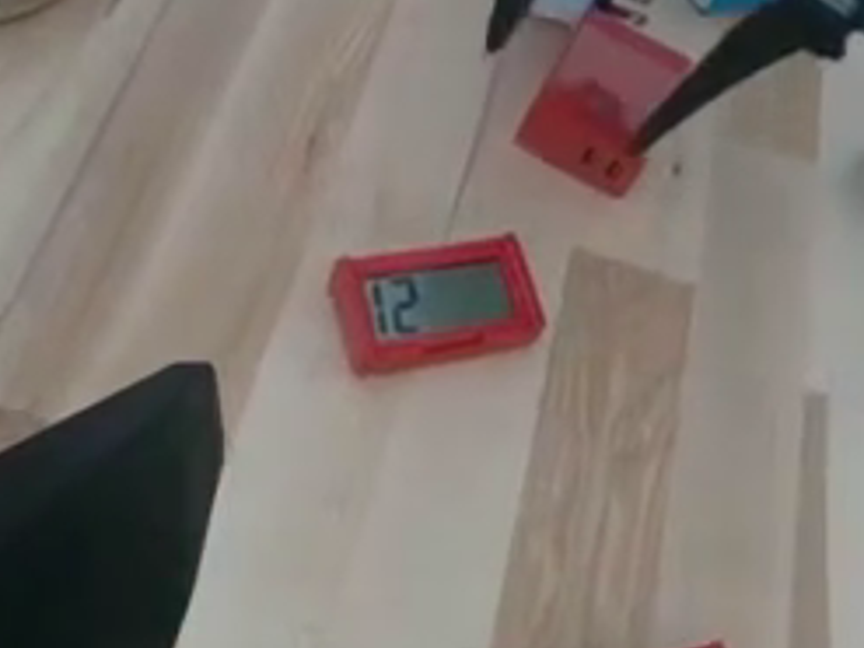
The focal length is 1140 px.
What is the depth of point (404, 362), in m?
0.358
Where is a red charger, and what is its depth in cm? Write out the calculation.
Location: (613, 75)
Opposite edges: (568, 173), (638, 32)
Size in pixels = sqrt((638 - 568)^2 + (173 - 32)^2) = 157 px
Actual size: about 6.0 cm
Distance from the camera = focal length * actual size / size in pixels = 1140 * 6.0 / 157 = 43.6 cm
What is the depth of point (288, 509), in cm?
33.1
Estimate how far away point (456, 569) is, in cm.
33.4
